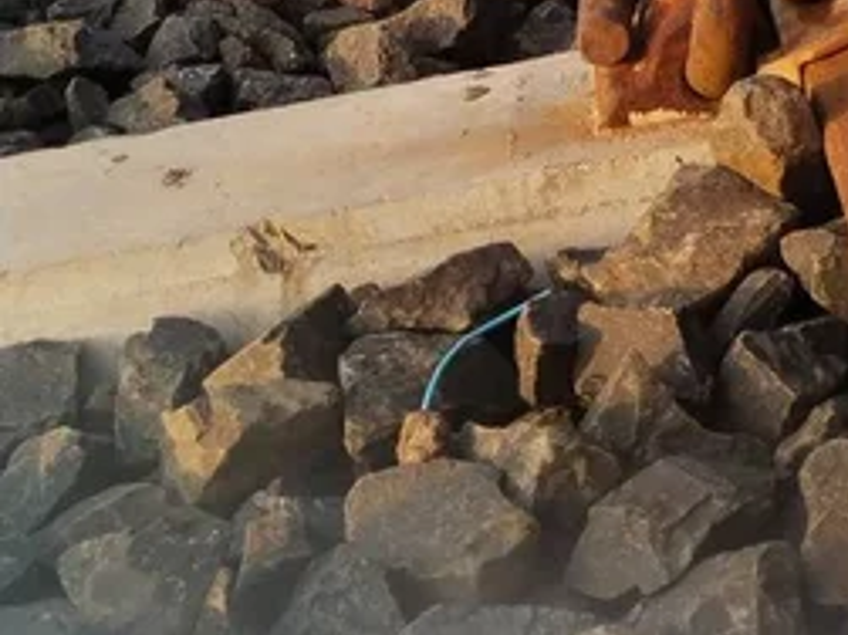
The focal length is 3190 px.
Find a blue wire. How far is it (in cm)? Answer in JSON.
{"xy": [474, 339], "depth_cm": 122.4}
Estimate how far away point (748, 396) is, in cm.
121.1
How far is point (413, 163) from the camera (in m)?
1.255
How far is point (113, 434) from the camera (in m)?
1.226
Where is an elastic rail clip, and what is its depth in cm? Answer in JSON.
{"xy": [711, 1], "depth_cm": 124.0}
